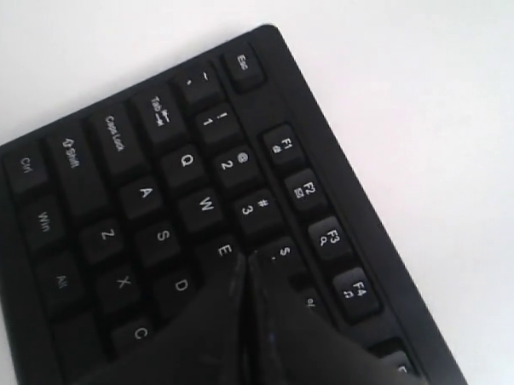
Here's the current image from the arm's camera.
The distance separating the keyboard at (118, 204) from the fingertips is 2.8 in.
